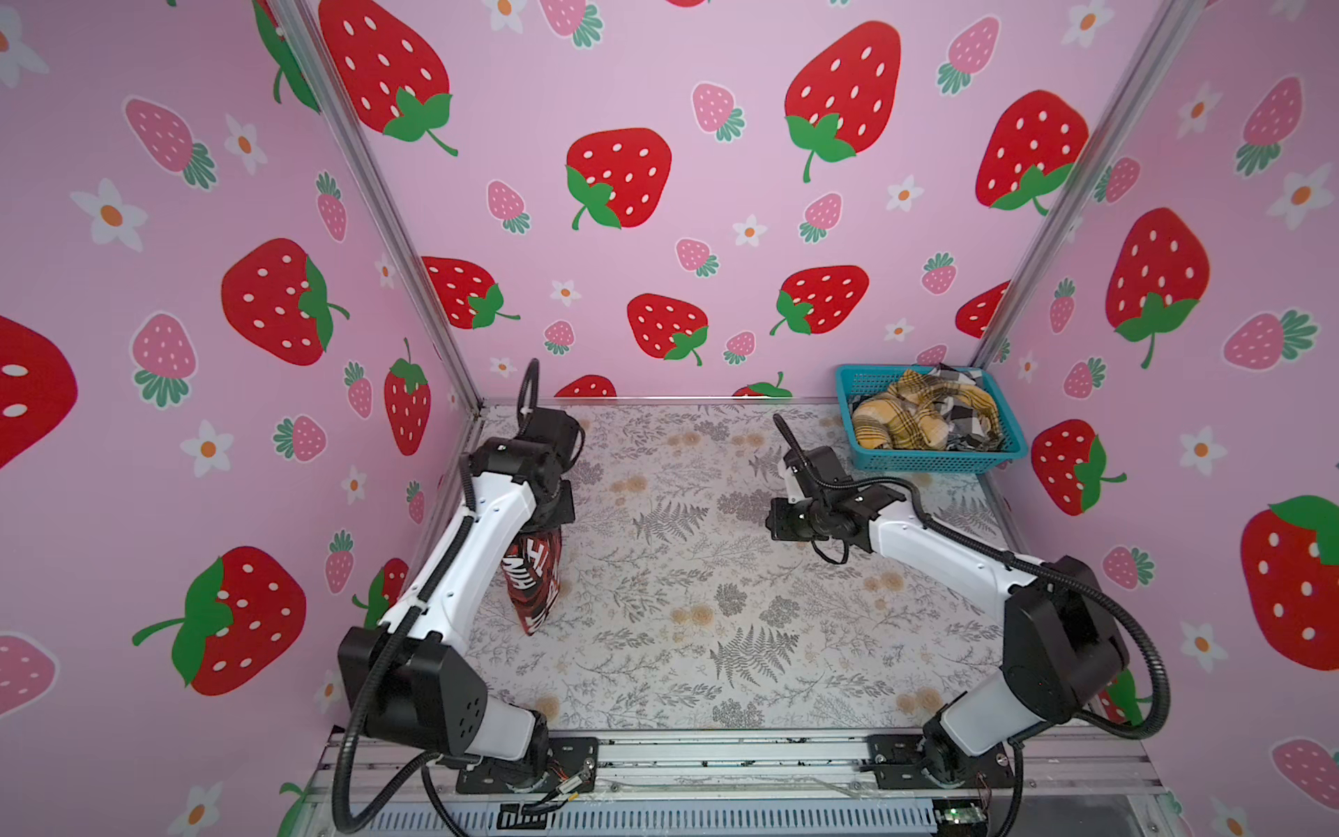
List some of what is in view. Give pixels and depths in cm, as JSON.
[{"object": "teal plastic basket", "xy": [897, 414], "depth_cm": 106.1}, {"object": "yellow plaid shirt", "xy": [916, 413], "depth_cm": 107.6}, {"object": "aluminium rail frame", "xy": [808, 782], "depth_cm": 74.2}]
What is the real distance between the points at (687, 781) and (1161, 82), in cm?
122.6
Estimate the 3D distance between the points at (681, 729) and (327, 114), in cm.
107.8
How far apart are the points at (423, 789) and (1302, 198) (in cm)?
128.4
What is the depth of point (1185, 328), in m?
0.704
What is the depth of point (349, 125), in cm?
77.9
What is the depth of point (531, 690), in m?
0.823
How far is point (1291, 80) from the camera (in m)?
0.574
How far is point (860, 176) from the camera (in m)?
0.876
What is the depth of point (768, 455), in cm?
113.3
